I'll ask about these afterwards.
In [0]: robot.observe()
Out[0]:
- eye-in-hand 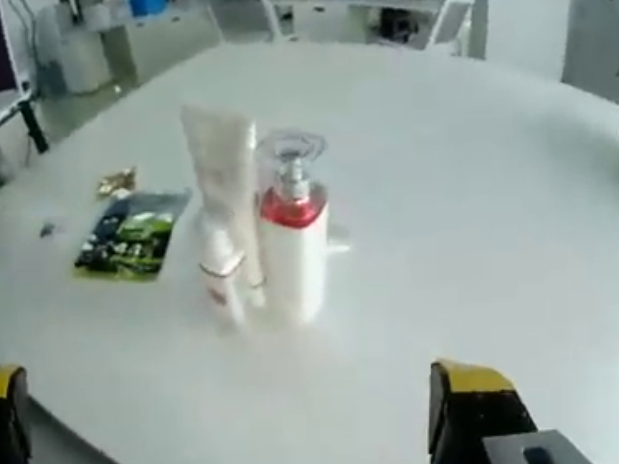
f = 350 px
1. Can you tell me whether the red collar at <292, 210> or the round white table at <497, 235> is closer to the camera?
The red collar
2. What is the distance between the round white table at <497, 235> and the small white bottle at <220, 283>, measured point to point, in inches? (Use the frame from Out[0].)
Around 12.9 inches
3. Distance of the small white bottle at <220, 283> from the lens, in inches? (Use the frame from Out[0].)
Around 9.8 inches
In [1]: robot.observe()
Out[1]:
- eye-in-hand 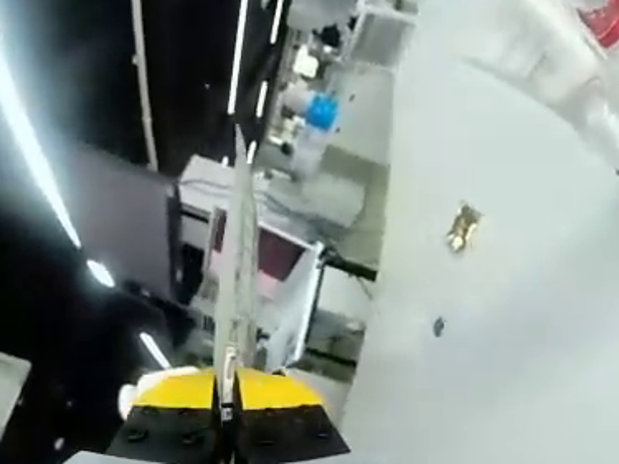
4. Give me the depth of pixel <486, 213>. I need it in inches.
Around 15.9 inches
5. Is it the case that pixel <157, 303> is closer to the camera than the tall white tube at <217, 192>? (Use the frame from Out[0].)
No
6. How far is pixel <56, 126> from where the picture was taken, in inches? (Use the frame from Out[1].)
Around 83.9 inches
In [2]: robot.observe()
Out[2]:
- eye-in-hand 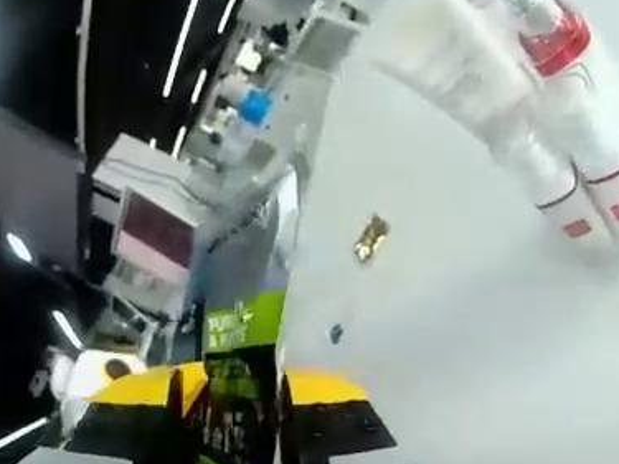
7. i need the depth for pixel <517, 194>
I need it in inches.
Around 10.3 inches
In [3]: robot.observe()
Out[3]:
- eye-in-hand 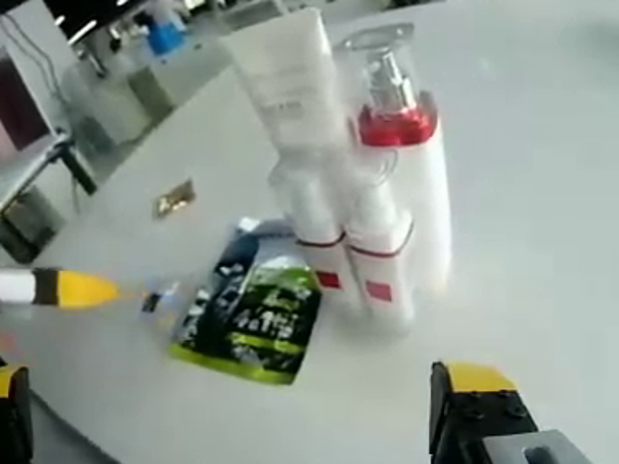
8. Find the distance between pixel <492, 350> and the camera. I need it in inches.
Around 7.3 inches
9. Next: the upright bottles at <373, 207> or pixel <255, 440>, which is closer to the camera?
The upright bottles at <373, 207>
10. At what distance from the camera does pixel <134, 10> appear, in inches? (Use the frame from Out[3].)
Around 141.6 inches
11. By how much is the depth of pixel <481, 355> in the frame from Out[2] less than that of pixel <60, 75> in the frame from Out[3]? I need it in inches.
108.5 inches
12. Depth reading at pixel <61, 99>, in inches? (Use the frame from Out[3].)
Around 118.7 inches
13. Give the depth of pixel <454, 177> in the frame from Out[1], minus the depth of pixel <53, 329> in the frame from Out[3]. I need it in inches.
7.6 inches
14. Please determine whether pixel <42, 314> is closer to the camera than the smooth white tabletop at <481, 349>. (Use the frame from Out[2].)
No
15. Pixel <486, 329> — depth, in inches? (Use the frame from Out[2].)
Around 9.4 inches
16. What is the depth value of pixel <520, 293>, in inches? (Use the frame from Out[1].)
Around 11.6 inches
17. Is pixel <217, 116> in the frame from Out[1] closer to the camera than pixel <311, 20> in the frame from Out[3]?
No
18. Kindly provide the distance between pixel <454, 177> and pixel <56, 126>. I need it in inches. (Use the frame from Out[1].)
Around 110.8 inches
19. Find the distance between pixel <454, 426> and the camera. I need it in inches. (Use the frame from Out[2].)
Around 8.5 inches
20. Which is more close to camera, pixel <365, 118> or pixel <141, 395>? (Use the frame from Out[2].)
Pixel <141, 395>
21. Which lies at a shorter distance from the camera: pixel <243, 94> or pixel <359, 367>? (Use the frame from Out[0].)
Pixel <359, 367>
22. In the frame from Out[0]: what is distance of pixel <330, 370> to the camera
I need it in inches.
Around 10.8 inches
